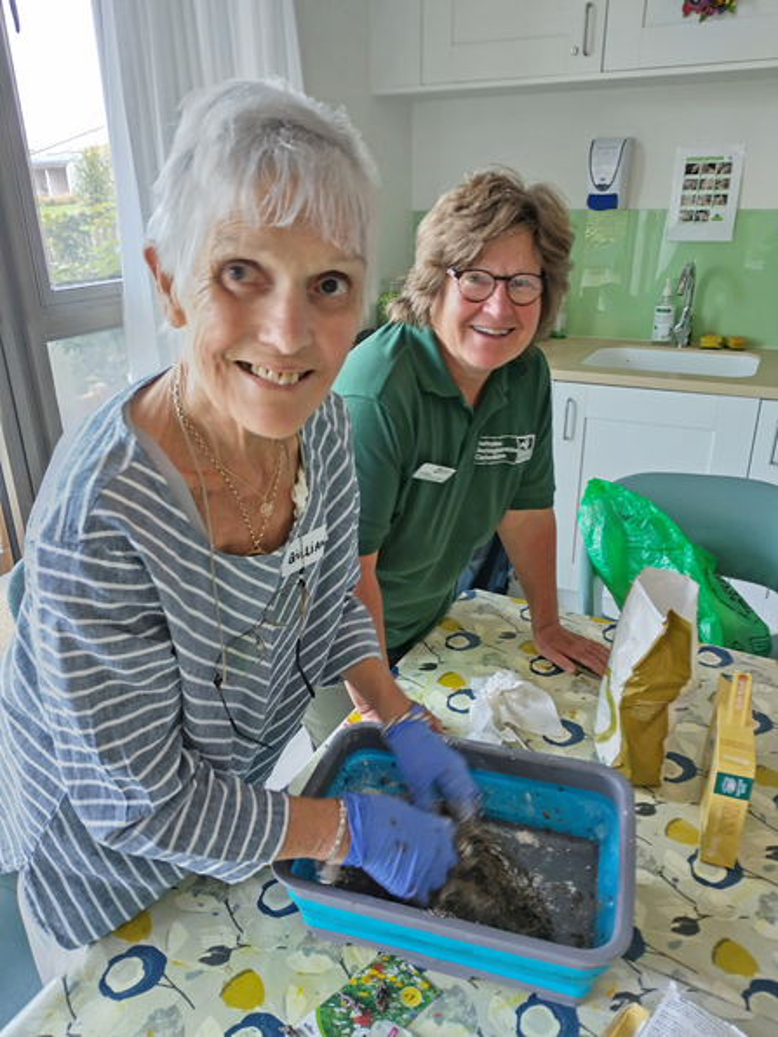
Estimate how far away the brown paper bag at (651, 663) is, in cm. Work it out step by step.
Edges: (688, 576), (631, 784)
Physical size ≈ 26.4 cm
Size in the image = √((688 - 631)² + (784 - 576)²) = 216 px
Focal length ≈ 740 px
Distance from the camera = focal length · physical size / size in the image = 740 · 26.4 / 216 = 90.4 cm
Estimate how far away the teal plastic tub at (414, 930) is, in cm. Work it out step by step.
Edges: (302, 792), (634, 878)
Physical size ≈ 35.4 cm
Size in the image = √((634 - 302)² + (878 - 792)²) = 343 px
Distance from the camera = focal length · physical size / size in the image = 740 · 35.4 / 343 = 76.4 cm
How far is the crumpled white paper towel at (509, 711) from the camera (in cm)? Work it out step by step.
Edges: (468, 730), (563, 730)
Physical size ≈ 13.5 cm
Size in the image = 563 - 468 = 95 px
Distance from the camera = focal length · physical size / size in the image = 740 · 13.5 / 95 = 105.2 cm
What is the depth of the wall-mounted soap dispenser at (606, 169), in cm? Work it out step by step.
Edges: (611, 137), (604, 210)
Physical size ≈ 28.1 cm
Size in the image = √((611 - 604)² + (210 - 137)²) = 73 px
Distance from the camera = focal length · physical size / size in the image = 740 · 28.1 / 73 = 284.8 cm
